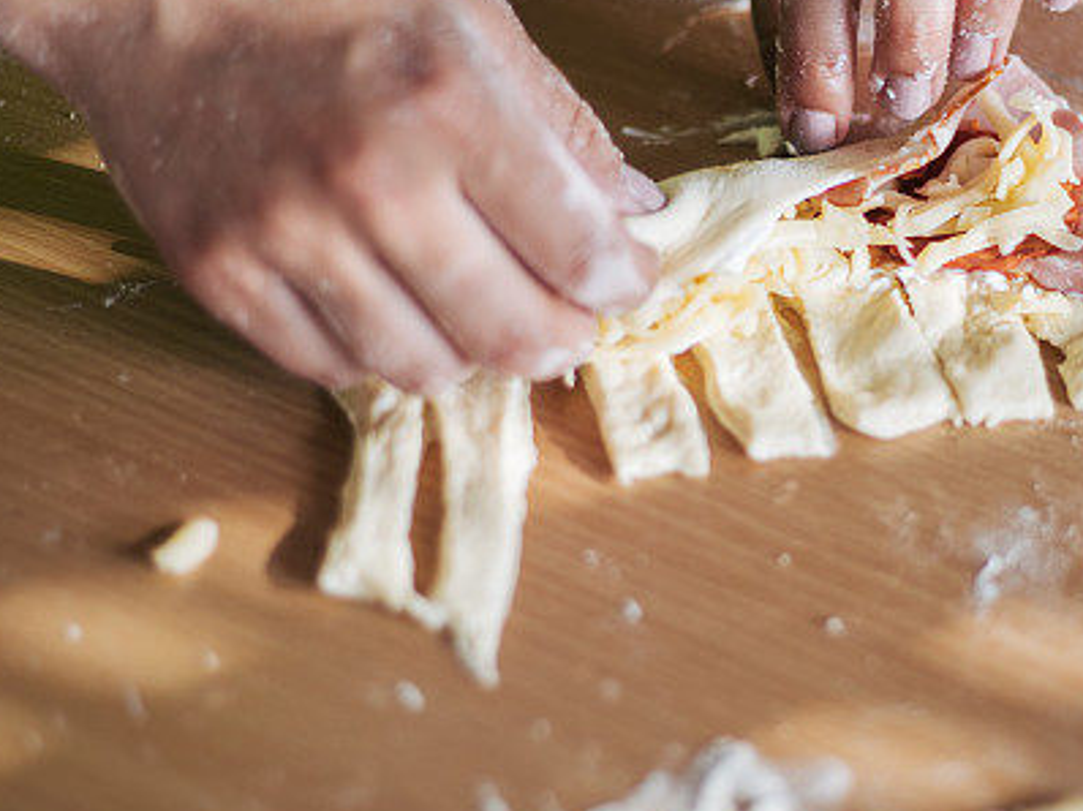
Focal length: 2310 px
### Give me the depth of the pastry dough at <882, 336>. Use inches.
25.1 inches

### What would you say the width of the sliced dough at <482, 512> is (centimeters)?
2.0 centimeters

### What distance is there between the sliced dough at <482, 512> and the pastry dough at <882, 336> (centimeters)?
12.3 centimeters

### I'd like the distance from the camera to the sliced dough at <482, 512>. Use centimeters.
59.2 centimeters

